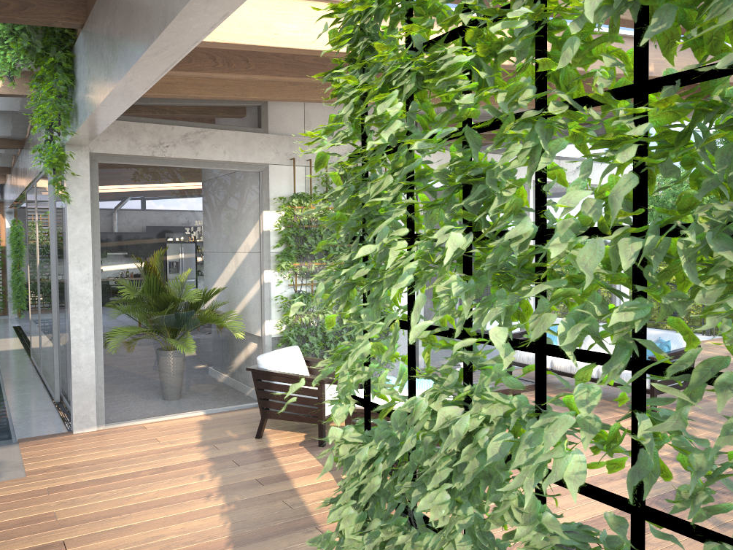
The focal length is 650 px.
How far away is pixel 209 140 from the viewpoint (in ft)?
22.0

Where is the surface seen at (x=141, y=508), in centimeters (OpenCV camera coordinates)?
(-151, 156, 434)

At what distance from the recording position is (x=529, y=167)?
1143mm

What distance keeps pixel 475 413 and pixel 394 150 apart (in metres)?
0.65

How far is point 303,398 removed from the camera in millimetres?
5683

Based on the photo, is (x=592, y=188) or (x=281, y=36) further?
(x=281, y=36)

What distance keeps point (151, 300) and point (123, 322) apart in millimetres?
337

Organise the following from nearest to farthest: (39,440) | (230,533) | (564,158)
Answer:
(230,533) → (39,440) → (564,158)

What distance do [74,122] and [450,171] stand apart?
4.90 m

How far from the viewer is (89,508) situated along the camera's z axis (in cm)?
436

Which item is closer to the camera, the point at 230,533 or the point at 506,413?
the point at 506,413

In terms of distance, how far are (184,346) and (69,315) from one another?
45.1 inches

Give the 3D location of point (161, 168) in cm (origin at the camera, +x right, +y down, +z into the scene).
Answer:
(-206, -107, 651)

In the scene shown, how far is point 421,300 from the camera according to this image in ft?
4.25

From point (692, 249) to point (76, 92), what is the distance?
5.40 m

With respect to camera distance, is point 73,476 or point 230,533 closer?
point 230,533

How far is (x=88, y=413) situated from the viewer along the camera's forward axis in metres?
6.18

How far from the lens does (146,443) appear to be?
5.80m

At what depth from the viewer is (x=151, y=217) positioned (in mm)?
6475

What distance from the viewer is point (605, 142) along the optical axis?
101 centimetres

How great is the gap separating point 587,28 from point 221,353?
6.27 metres

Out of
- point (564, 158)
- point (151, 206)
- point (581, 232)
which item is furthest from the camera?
point (564, 158)

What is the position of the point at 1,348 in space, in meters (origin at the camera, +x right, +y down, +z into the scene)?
(-6.59, 1.32, 11.71)
